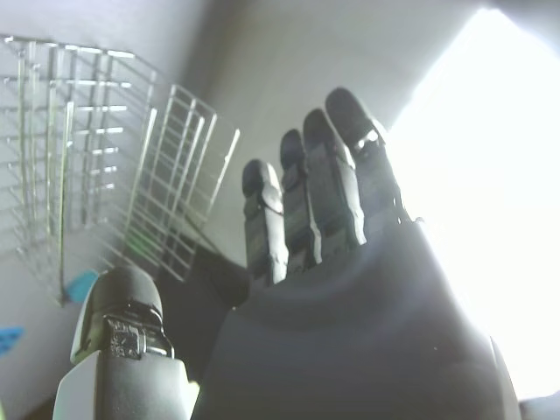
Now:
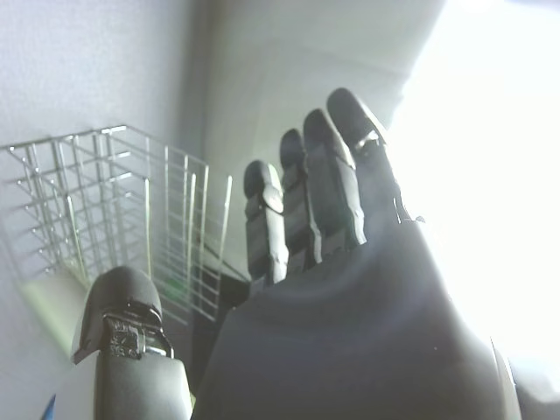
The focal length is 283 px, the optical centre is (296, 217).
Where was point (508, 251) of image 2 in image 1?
[470, 265]
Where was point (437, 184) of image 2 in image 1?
[422, 188]
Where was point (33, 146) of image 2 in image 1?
[33, 44]
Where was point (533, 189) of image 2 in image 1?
[505, 210]
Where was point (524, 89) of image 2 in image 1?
[520, 116]
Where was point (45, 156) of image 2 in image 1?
[42, 59]
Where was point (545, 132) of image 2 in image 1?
[528, 160]
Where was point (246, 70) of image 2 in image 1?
[265, 33]
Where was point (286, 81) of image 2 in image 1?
[304, 55]
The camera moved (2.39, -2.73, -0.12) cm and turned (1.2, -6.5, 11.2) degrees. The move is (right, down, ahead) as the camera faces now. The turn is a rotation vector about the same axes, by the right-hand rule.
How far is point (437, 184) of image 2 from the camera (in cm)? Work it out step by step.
Same point in image 1: (422, 188)
Lens distortion: small
With the camera's turn undone = (422, 188) rotated by (-1.2, 6.5, -11.2) degrees = (454, 164)
Disparity in y = 164 - 184 = -20 px
Pixels from centre = 164 - 217 = -53 px
Depth = (focal length * move down - pixels from centre * move ahead) / disparity = (283 * (-2.73) - (-53) * (-0.12)) / (-20) = (-772.59 - 6.36) / (-20) = -778.95 / (-20) = 38.9 cm
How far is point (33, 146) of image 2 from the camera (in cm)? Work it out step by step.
Same point in image 1: (33, 44)
Lens distortion: too large to triangulate
Depth by eye: about 23.4 cm
